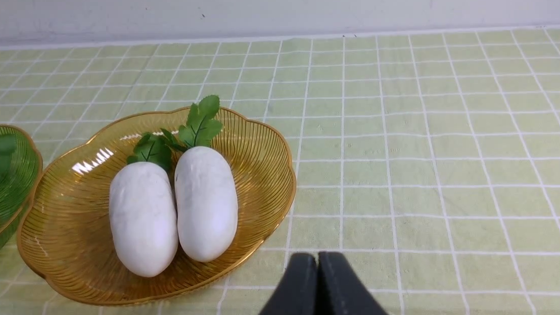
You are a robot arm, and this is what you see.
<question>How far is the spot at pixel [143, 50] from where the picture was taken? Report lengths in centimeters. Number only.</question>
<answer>73.0</answer>
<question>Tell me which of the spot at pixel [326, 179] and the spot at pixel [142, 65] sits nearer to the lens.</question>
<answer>spot at pixel [326, 179]</answer>
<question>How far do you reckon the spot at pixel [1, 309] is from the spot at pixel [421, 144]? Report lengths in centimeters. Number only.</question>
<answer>42.4</answer>
